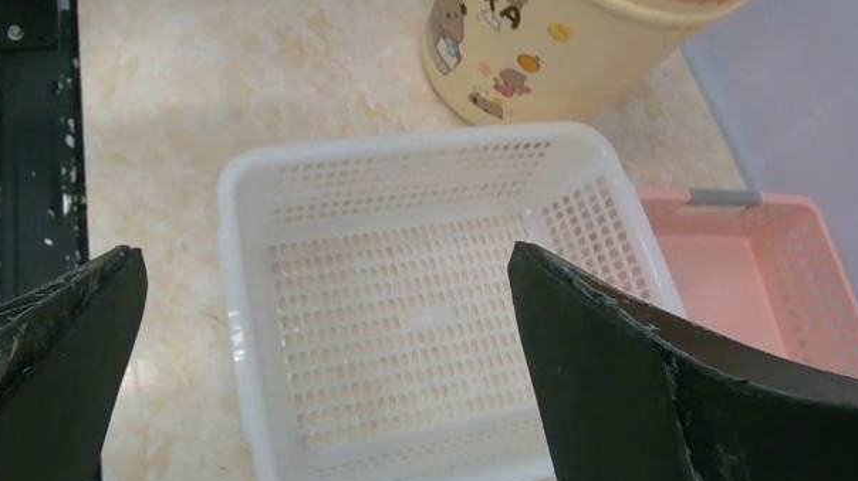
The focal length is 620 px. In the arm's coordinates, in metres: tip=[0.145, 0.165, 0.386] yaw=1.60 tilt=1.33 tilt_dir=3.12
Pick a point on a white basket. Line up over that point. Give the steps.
White basket: at (374, 226)
Spot straight below the gripper: (222, 405)
Offset right in the picture: about 0.126 m
Offset up in the picture: about 0.161 m
Picture right, in the arm's axes = (cos(yaw), sin(yaw)) = (cos(1.60), sin(1.60)) = (-0.029, 1.000)
Picture up, in the arm's axes = (-sin(yaw), cos(yaw)) = (-1.000, -0.029)
Move = offset right * picture right + offset up * picture up = 0.126 * (-0.029, 1.000) + 0.161 * (-1.000, -0.029) = (-0.165, 0.121) m
Goal = tip + move = (0.145, 0.165) + (-0.165, 0.121) = (-0.020, 0.286) m
Distance to move = sqrt((-0.165)^2 + 0.121^2) = 0.205 m
Lined up already (within 0.02 m)? 0.205 >= 0.02, so no
